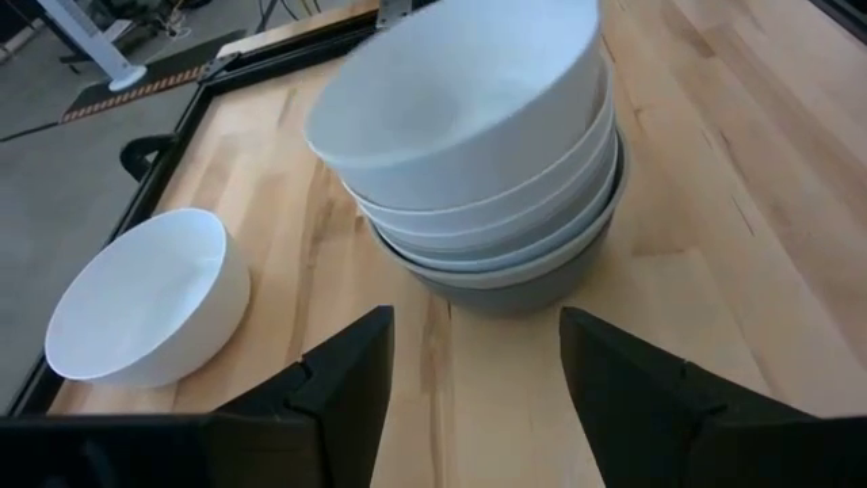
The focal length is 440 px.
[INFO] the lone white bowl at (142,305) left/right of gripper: Left
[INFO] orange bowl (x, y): Not in this picture
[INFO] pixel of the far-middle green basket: Not in this picture
